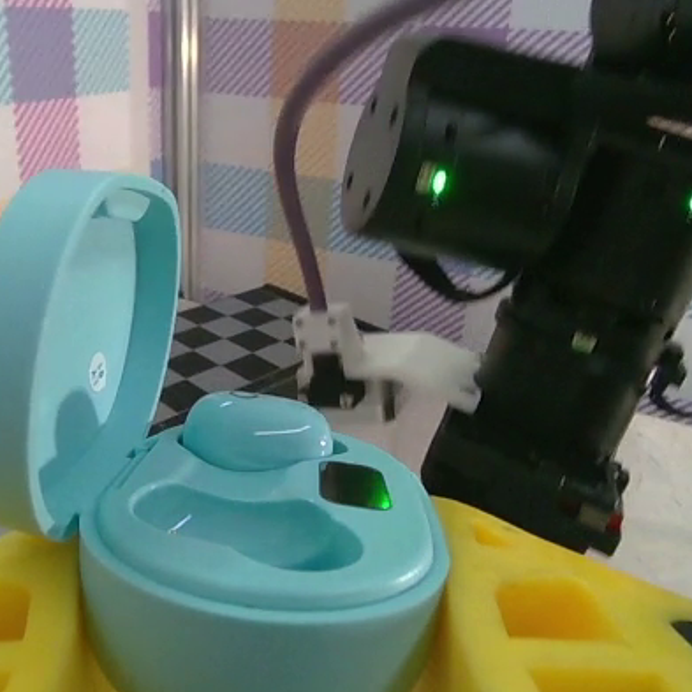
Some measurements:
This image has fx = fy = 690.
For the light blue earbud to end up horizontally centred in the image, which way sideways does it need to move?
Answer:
Right.
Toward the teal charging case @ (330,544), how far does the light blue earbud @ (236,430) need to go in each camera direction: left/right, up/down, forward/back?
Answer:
Right 10 mm, then down 8 mm, then back 15 mm.
